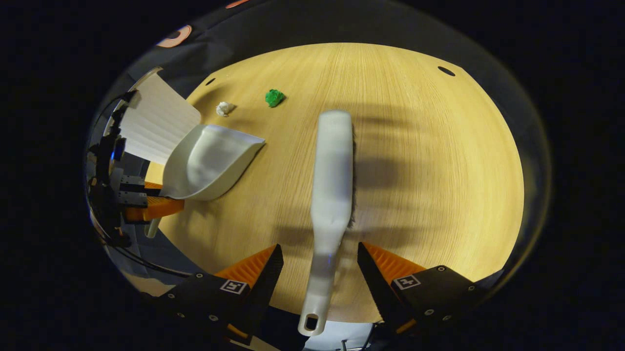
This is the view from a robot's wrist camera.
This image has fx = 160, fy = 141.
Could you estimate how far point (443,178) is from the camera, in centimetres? It's about 14.5 cm away.
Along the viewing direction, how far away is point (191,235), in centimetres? That's 22.1 cm.
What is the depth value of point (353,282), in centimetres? Around 14.3 cm.
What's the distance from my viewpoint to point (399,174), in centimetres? Maybe 16.3 cm.
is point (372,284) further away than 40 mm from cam Yes.
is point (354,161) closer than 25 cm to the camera Yes.
